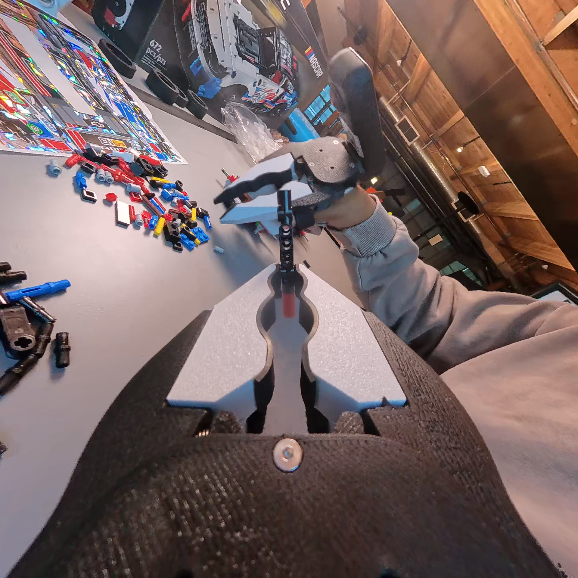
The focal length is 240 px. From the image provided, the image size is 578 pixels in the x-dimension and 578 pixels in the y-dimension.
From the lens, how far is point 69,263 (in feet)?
0.457

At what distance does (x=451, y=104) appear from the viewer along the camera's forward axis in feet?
15.092

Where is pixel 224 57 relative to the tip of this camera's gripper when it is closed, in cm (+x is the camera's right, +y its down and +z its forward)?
(-12.0, -41.3, 29.5)

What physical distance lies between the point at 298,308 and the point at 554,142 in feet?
15.039

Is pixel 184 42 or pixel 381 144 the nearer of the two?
pixel 381 144

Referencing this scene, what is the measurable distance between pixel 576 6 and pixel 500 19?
60.8 cm

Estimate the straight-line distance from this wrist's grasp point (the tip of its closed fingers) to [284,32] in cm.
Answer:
58.2

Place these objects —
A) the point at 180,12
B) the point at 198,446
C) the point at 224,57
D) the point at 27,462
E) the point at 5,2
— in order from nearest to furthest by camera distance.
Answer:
1. the point at 198,446
2. the point at 27,462
3. the point at 5,2
4. the point at 180,12
5. the point at 224,57

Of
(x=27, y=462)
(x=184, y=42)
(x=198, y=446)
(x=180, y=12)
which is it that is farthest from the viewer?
(x=184, y=42)

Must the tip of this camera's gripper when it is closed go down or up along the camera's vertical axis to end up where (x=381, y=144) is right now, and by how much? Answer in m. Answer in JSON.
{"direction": "up", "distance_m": 0.129}

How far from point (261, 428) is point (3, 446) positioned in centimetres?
12.6

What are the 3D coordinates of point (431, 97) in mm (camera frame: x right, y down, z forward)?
(2909, -3913, 4960)

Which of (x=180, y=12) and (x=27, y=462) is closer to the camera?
(x=27, y=462)

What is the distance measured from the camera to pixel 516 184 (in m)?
3.641

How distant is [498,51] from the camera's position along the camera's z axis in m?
2.873

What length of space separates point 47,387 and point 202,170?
321 mm

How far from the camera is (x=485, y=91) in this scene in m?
3.230

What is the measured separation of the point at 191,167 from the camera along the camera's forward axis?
32.4 cm

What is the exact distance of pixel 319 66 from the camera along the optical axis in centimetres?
58.7

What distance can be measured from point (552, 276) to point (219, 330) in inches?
288.16

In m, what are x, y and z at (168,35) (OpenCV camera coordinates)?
(-0.187, -0.393, 0.376)

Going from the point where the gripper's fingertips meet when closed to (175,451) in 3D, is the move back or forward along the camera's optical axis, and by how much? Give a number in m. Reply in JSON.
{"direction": "back", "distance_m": 0.102}

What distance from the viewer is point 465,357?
1.228 feet

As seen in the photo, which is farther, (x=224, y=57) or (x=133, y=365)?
(x=224, y=57)

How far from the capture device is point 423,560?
0.038m

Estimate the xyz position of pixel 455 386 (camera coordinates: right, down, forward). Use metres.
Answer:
(0.228, 0.134, 0.333)

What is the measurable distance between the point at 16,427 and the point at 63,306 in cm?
5.7
